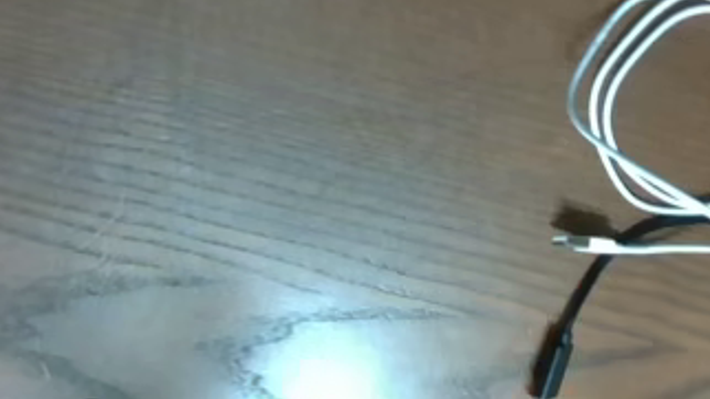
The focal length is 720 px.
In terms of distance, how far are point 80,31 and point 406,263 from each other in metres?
0.156

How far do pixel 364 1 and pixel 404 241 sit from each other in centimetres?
10.2

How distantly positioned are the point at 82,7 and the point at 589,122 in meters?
0.205

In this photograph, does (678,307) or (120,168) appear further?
(678,307)

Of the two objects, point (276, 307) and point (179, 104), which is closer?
point (179, 104)

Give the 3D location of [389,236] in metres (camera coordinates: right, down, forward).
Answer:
(0.016, 0.016, 0.313)

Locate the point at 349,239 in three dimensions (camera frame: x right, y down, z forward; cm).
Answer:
(-0.1, 1.7, 31.3)

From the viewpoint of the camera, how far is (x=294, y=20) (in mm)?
288

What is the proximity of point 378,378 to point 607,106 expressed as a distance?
16.0 centimetres

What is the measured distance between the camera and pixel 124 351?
32.2 cm

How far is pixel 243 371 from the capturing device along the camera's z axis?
0.328 m

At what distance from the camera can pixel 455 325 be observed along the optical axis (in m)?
0.326

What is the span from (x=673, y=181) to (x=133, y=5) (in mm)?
238

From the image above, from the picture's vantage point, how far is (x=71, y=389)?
32.6cm

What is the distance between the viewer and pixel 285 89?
0.295 meters

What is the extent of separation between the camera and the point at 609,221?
31.5 centimetres

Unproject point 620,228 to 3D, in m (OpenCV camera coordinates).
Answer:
(0.122, 0.013, 0.316)

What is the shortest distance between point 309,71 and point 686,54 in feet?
0.534

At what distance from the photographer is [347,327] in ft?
1.063

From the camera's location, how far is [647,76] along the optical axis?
0.297 metres

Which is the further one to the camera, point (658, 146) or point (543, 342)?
point (543, 342)
